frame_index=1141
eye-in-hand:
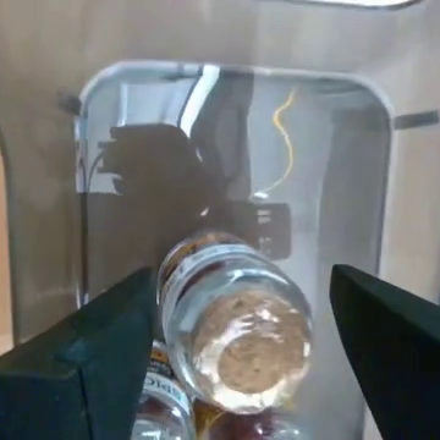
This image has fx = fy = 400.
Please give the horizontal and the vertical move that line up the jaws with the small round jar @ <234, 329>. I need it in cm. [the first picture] Left by 0.3 centimeters; down by 0.3 centimeters.
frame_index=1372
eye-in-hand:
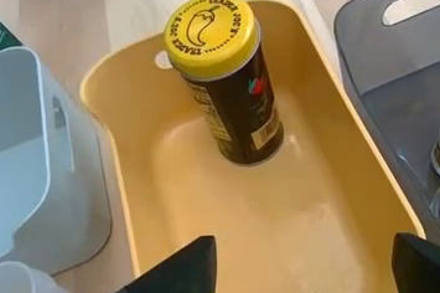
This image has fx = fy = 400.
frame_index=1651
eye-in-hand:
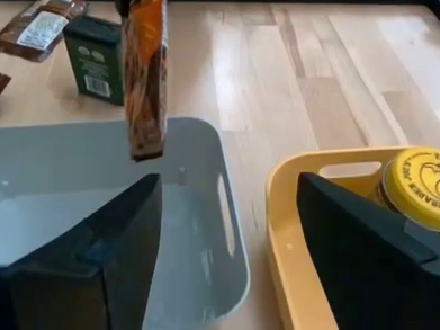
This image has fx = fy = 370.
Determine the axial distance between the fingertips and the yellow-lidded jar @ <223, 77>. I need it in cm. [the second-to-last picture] ~11.6 centimeters.
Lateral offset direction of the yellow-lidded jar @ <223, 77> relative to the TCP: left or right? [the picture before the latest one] Left.
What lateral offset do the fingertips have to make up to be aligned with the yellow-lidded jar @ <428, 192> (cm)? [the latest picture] Right by 11.6 centimeters.
